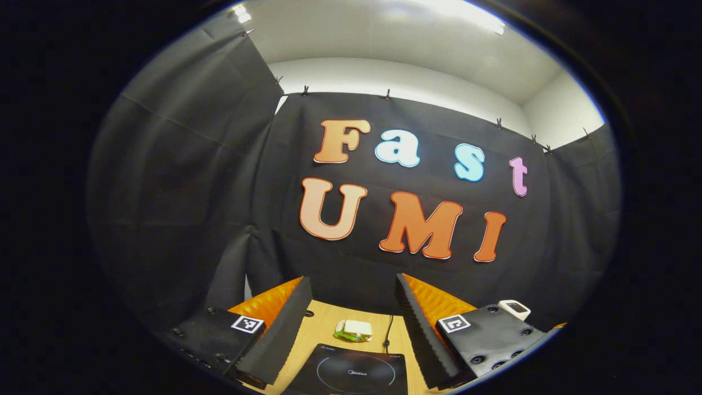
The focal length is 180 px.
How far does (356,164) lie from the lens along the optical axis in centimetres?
82.6

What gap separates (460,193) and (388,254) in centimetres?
46.5

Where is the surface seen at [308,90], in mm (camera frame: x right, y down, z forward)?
(-286, -824, 986)

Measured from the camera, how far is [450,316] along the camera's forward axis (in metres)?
0.07

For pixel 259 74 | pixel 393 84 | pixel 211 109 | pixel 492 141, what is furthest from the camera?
pixel 393 84

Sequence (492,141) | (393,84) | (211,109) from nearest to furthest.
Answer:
(211,109), (492,141), (393,84)

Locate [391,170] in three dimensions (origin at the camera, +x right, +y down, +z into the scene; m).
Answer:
(0.183, -0.137, 0.792)

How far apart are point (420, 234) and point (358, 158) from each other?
48.6 cm

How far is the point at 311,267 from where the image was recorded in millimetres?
818

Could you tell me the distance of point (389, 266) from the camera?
0.75 m

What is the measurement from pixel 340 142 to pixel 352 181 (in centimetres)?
23.6

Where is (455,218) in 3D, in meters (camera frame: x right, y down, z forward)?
(0.481, 0.108, 0.718)

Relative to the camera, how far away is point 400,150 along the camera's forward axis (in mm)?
794

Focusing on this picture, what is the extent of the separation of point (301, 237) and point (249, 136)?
622mm

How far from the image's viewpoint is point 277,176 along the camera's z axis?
2.890ft

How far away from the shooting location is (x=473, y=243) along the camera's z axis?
0.69 meters

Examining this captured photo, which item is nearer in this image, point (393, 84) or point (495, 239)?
point (495, 239)

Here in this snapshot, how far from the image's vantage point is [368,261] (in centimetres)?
77.0

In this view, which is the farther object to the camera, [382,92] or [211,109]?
[382,92]

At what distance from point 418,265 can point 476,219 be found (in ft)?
1.23

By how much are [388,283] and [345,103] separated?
1.08 metres

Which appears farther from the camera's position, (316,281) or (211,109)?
(316,281)

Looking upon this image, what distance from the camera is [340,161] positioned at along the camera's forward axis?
2.750 feet
